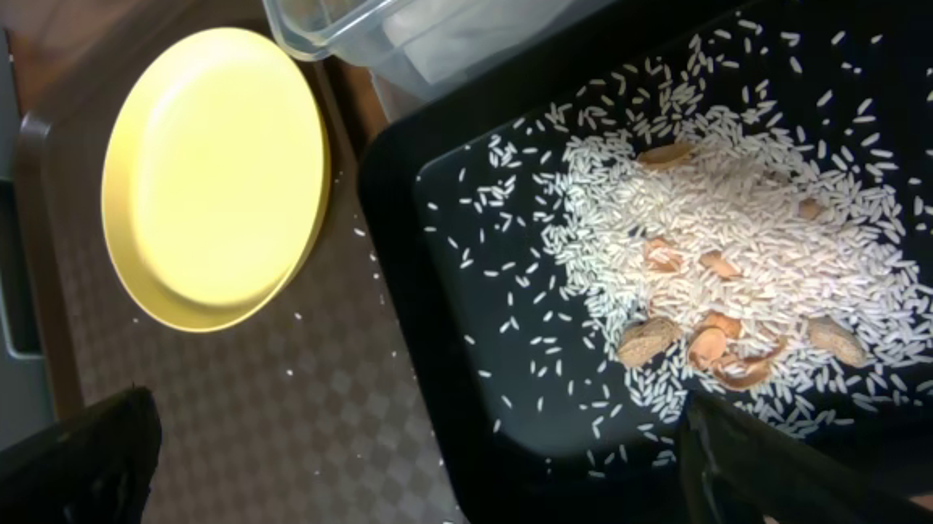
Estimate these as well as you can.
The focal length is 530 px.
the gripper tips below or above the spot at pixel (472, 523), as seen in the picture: above
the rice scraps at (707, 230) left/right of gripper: right
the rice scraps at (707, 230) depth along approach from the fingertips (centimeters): 12.2
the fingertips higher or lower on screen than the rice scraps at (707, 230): lower
